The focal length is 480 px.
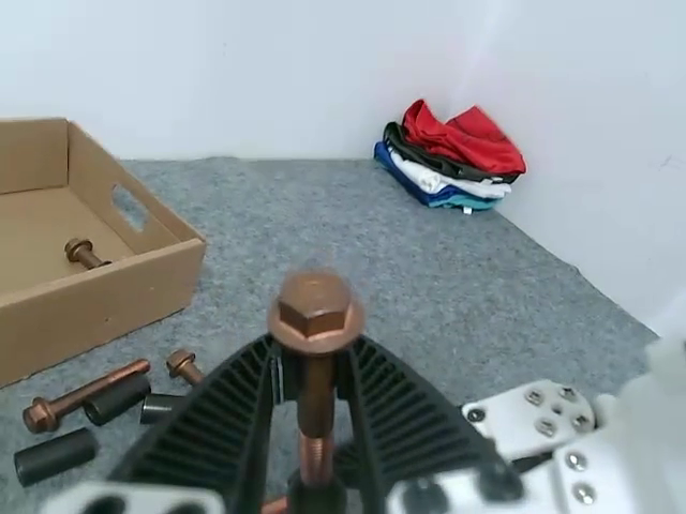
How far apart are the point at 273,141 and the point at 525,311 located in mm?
373

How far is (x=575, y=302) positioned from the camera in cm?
61.8

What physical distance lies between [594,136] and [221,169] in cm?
48.8

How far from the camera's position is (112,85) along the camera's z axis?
46.5 centimetres

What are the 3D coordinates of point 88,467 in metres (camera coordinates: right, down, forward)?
(-0.138, 0.115, 0.265)

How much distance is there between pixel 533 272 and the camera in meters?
0.643

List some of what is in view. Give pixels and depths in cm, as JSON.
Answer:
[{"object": "held bolt", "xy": [316, 311], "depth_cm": 10.9}]

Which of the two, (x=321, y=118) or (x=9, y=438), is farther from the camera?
(x=321, y=118)

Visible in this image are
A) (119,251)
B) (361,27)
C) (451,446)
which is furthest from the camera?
(361,27)

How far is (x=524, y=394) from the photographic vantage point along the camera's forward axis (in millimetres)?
156

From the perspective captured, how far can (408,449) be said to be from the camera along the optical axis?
86 millimetres

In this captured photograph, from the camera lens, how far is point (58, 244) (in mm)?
382

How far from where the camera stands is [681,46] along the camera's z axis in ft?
1.829

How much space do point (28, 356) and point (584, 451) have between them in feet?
0.933

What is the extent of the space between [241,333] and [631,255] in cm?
53.0

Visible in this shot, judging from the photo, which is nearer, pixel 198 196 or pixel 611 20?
pixel 198 196

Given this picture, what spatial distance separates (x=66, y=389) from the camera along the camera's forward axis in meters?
0.295

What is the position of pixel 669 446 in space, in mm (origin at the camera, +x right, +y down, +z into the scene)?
(76, 44, 113)
